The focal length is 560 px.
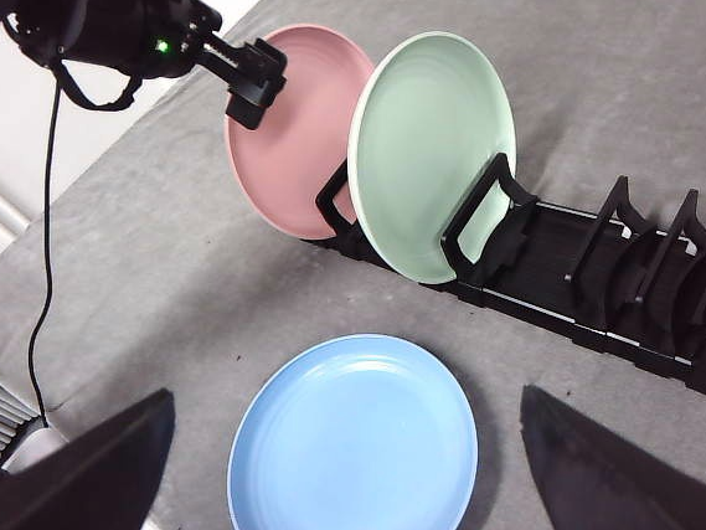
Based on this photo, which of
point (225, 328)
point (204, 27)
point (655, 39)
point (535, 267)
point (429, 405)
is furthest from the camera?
point (655, 39)

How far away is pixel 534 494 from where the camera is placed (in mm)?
385

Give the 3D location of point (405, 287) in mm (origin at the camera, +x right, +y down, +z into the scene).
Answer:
(49, 21, 530)

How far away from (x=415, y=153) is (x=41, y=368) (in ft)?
1.59

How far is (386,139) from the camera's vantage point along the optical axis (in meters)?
0.43

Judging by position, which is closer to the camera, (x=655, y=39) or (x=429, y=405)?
(x=429, y=405)

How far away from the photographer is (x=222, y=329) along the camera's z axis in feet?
1.89

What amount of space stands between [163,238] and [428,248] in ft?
1.25

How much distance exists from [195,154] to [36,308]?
0.29m

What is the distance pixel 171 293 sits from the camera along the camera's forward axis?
635 mm

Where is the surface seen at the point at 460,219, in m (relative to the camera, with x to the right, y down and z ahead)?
(0.089, -0.038, 0.463)

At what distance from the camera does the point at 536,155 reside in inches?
22.58

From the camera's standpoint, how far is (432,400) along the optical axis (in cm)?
43.6

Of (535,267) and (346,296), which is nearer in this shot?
(535,267)

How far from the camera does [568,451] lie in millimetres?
99

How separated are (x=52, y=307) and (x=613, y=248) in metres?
0.63

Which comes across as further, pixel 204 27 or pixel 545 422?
pixel 204 27

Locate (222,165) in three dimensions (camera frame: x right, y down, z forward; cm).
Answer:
(-17.6, -13.4, 75.5)

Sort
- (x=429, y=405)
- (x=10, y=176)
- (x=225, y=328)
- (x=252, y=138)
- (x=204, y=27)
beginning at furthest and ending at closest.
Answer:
(x=10, y=176) > (x=225, y=328) > (x=252, y=138) > (x=429, y=405) > (x=204, y=27)

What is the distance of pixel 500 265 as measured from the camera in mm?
491

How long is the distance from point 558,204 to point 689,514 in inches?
19.15

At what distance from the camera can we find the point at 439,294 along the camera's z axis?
51.2 centimetres

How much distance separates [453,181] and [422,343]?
146mm
